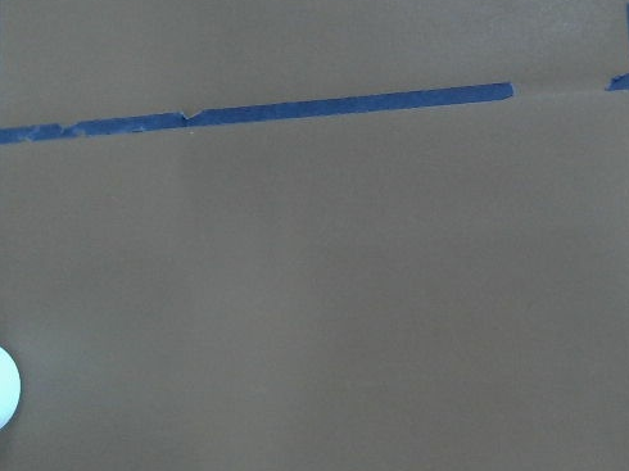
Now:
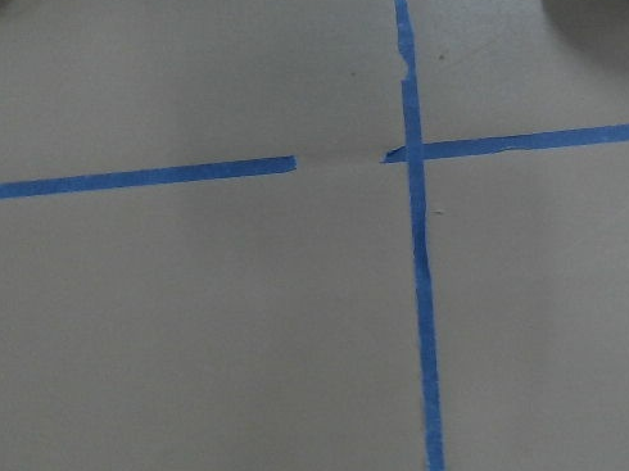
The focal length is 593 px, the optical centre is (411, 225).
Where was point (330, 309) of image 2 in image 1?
[553, 244]
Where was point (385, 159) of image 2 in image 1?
[611, 86]
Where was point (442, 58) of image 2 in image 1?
out of view
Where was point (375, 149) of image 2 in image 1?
[599, 75]
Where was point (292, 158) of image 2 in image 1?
[508, 85]
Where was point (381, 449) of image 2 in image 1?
[613, 395]
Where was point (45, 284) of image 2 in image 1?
[249, 215]
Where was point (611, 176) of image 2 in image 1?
out of view
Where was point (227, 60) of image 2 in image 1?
out of view
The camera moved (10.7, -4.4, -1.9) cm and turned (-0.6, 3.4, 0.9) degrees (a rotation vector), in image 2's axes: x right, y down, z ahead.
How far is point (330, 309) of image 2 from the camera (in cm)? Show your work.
In image 1: (553, 244)
Lens distortion: small
Without the rotation = (553, 244) rotated by (0.6, -3.4, -0.9) degrees = (516, 236)
Shift in x = 516 - 330 = 186 px
Pixels from centre = 516 - 411 = 105 px
Depth = (focal length × move right - pixels from centre × move ahead) / shift = (593 × 10.7 - 105 × (-1.9)) / 186 = (6345.1 - (-199.5)) / 186 = 6544.6 / 186 = 35.2 cm
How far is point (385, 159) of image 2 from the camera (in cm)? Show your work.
In image 1: (611, 86)
Lens distortion: small
Without the rotation = (611, 86) rotated by (0.6, -3.4, -0.9) degrees = (571, 79)
Shift in x = 571 - 385 = 186 px
Pixels from centre = 571 - 411 = 160 px
Depth = (focal length × move right - pixels from centre × move ahead) / shift = (593 × 10.7 - 160 × (-1.9)) / 186 = (6345.1 - (-304)) / 186 = 6649.1 / 186 = 35.7 cm
